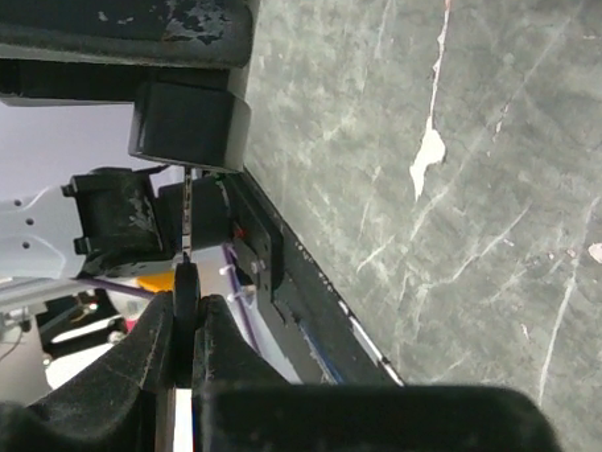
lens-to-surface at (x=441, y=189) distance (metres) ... 0.239
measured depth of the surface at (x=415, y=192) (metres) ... 0.257
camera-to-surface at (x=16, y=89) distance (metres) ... 0.164
